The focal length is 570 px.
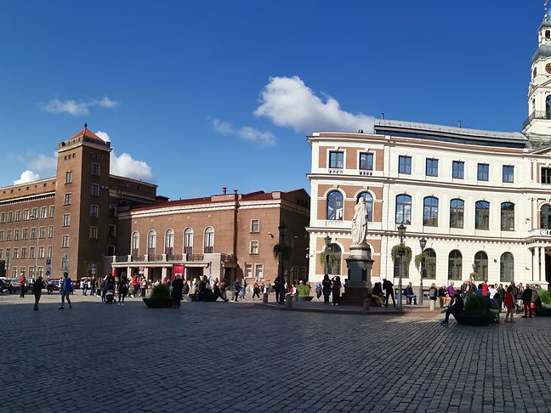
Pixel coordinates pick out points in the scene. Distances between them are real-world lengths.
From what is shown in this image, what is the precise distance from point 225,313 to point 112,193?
59295 millimetres

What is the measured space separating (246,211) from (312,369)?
52.9m

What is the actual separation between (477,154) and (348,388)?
52.8 metres

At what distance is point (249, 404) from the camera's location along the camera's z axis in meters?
7.62

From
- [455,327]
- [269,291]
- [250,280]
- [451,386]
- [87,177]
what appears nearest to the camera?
[451,386]

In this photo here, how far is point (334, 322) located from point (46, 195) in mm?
69760

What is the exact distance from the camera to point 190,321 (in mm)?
19645

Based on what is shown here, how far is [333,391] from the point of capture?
8501 millimetres

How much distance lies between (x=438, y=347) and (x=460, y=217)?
45.1 meters

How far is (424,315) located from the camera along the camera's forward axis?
83.6 ft

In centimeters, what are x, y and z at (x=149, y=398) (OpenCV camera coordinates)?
(-175, 266, 797)

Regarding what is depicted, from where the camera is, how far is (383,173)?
55.4m

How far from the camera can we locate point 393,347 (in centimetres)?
1354

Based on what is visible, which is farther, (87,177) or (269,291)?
(87,177)

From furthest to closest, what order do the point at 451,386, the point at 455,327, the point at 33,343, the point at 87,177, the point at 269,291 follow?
the point at 87,177
the point at 269,291
the point at 455,327
the point at 33,343
the point at 451,386

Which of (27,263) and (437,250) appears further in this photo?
(27,263)

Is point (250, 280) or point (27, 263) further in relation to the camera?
point (27, 263)

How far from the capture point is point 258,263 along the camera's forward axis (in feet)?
200

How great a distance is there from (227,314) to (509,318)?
465 inches

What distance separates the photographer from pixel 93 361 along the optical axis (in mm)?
10982

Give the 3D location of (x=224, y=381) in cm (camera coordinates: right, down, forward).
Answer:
(-80, 280, 910)

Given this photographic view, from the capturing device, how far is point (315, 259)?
53259mm

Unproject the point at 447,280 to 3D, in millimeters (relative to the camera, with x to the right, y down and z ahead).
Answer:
(16780, 7253, 54725)
